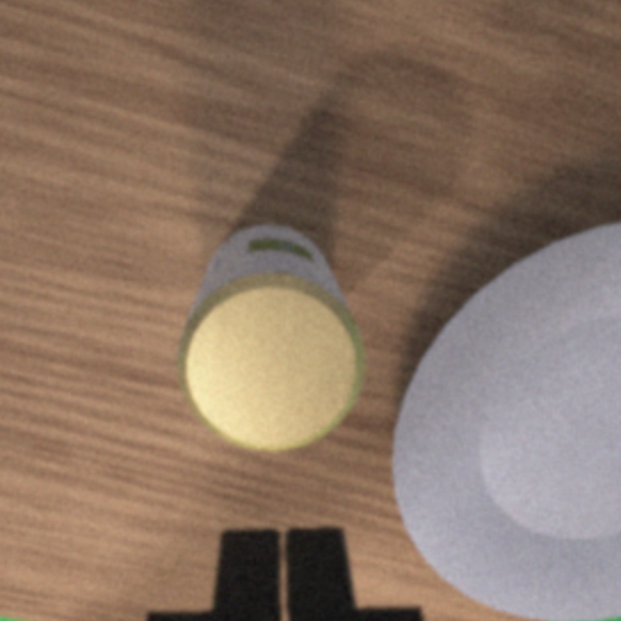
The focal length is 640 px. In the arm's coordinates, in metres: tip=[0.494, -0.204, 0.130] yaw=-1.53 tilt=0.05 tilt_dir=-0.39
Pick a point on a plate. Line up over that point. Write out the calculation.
Plate: at (617, 418)
Going straight down, the gripper lands at: (275, 403)
Offset right in the picture ≈ 0.196 m
Offset up in the picture ≈ -0.067 m
Picture right, in the arm's axes = (cos(yaw), sin(yaw)) = (cos(-1.53), sin(-1.53)) = (0.041, -0.999)
Picture up, in the arm's axes = (-sin(yaw), cos(yaw)) = (0.999, 0.041)
Move = offset right × picture right + offset up × picture up = 0.196 × (0.041, -0.999) + (-0.067) × (0.999, 0.041) = (-0.059, -0.199) m
Goal = tip + move = (0.494, -0.204) + (-0.059, -0.199) = (0.435, -0.403) m
Distance to move = √((-0.059)² + (-0.199)²) = 0.208 m
Already lined up (within 0.02 m)? 0.208 ≥ 0.02, so no
